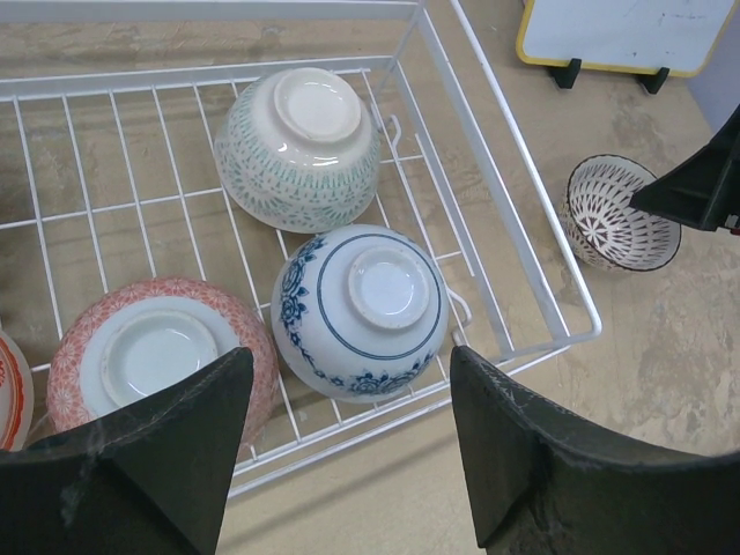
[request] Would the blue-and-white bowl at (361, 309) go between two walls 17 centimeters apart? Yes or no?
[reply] Yes.
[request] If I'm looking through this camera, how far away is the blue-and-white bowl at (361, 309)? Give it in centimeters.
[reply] 24.2 centimeters.
